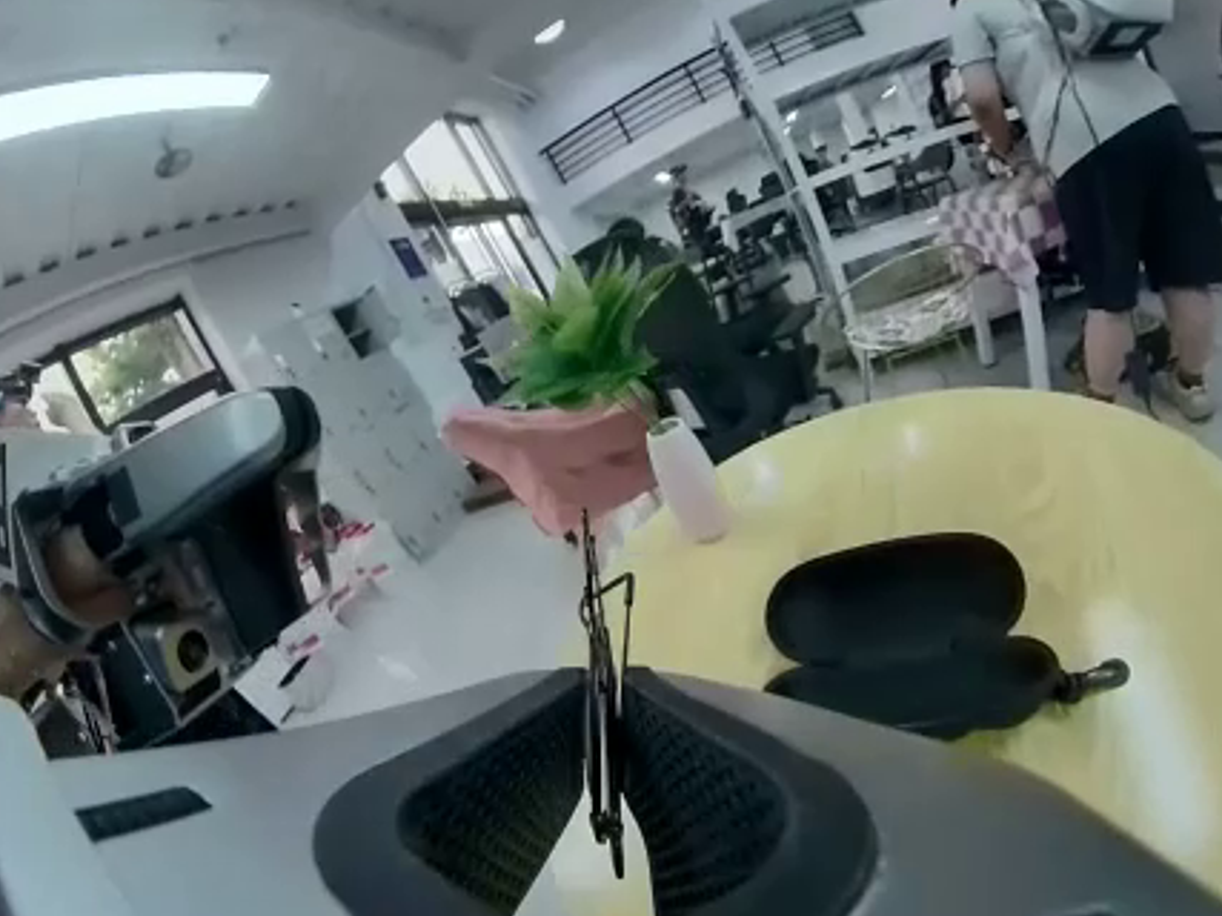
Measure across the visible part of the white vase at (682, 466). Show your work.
Actual span ≈ 12.9 cm
Endpoints: (666, 418), (707, 540)
Span in the image = sqrt((707 - 666)^2 + (540 - 418)^2) = 129 px
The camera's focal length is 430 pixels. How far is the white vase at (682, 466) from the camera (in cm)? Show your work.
Depth = focal length * actual span / span in the image = 430 * 12.9 / 129 = 43.0 cm
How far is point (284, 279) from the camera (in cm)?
279.1
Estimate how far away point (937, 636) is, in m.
0.215
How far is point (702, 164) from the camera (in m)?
5.982
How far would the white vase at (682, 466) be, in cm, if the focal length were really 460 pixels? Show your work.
Depth = focal length * actual span / span in the image = 460 * 12.9 / 129 = 46.0 cm
